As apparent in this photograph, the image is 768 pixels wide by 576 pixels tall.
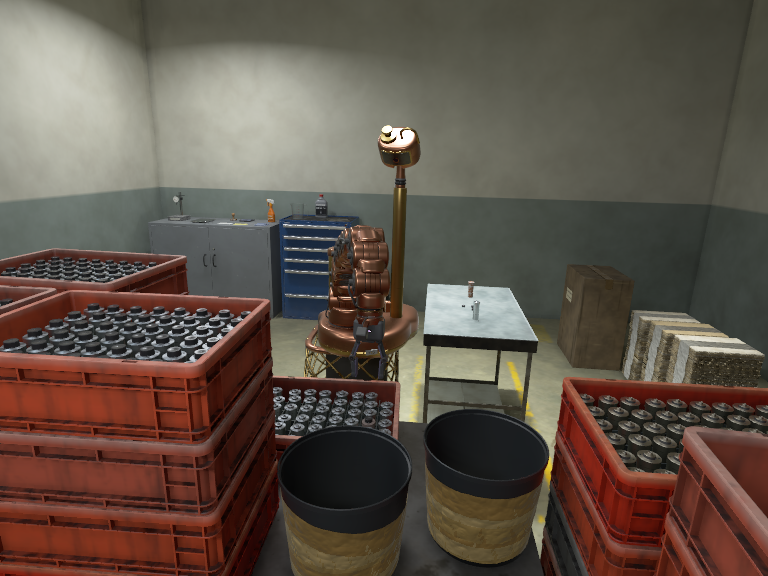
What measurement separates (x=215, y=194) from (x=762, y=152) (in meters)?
4.855

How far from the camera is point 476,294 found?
110.31 inches

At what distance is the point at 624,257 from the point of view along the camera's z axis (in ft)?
14.838

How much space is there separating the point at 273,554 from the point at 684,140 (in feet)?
15.693

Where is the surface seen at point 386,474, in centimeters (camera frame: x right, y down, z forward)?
(0.5, 36.4, 91.1)

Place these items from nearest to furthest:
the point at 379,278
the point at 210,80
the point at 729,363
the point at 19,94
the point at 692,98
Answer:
the point at 379,278 < the point at 729,363 < the point at 19,94 < the point at 692,98 < the point at 210,80

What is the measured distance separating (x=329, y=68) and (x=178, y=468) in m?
4.407

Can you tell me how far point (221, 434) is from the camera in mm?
656

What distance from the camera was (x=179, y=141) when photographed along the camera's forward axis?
4713 mm

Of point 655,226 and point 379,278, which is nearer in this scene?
point 379,278

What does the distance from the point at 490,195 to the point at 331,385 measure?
11.862ft

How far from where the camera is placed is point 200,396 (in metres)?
0.608

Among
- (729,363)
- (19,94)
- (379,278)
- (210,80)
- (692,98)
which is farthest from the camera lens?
(210,80)

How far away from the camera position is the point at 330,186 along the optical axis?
15.292 feet

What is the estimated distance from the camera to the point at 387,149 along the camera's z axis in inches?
65.46

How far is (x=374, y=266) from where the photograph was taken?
108.6 centimetres

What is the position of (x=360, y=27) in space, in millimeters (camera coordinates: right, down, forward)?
(-214, -2375, 4252)

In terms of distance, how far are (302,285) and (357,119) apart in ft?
5.494

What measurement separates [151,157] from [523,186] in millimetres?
3698

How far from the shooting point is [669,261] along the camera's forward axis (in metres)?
4.486

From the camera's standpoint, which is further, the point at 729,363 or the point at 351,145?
the point at 351,145

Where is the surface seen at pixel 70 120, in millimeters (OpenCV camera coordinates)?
(-2449, -1308, 3644)

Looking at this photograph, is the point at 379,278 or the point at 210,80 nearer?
the point at 379,278
